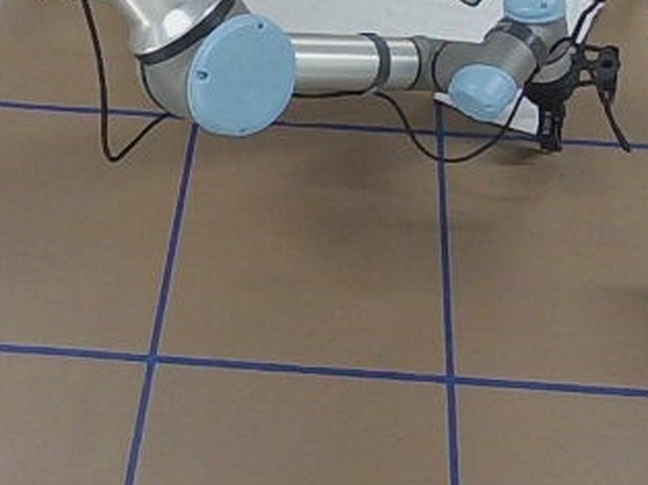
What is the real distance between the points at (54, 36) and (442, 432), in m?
0.920
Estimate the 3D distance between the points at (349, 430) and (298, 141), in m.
0.453
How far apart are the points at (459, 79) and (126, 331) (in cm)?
55.7
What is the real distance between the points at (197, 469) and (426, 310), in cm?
36.8
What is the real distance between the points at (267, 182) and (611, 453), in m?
0.593
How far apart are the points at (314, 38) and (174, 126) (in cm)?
37.6
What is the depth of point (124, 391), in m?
0.997
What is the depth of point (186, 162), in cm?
120.6
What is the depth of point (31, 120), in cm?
124.7
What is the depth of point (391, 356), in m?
1.026
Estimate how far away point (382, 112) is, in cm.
125.8
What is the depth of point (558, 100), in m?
1.091
